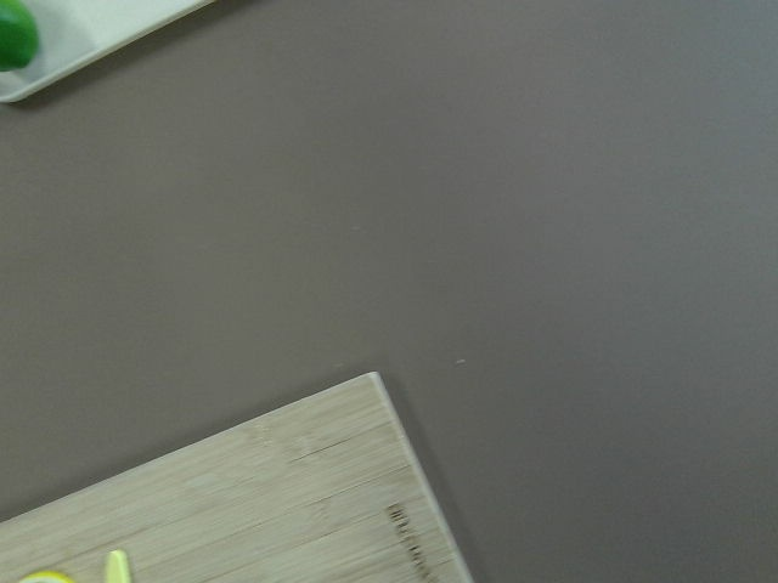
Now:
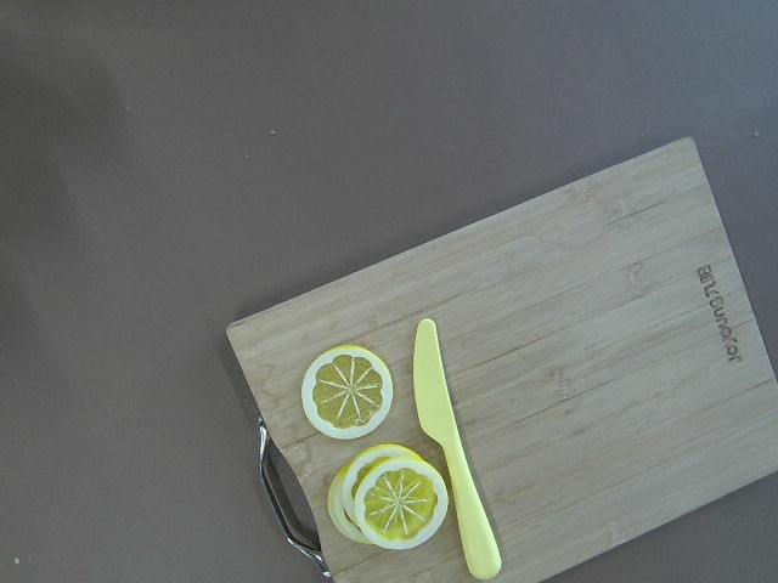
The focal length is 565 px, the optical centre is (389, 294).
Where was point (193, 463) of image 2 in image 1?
out of view
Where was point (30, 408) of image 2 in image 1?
out of view
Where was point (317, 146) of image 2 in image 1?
[27, 380]
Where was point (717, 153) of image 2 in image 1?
[422, 378]
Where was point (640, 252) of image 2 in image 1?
[325, 489]
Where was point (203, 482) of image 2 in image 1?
out of view
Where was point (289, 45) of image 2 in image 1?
[0, 288]
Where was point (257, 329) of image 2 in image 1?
out of view
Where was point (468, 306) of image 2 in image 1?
[155, 539]
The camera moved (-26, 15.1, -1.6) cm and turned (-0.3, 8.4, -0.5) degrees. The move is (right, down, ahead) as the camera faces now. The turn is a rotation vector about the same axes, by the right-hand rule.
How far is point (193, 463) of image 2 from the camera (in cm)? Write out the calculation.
Same point in image 1: out of view, so can't triangulate
Estimated depth ≈ 36.4 cm
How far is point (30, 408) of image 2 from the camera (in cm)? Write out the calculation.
Same point in image 1: out of view, so can't triangulate
Estimated depth ≈ 35.5 cm
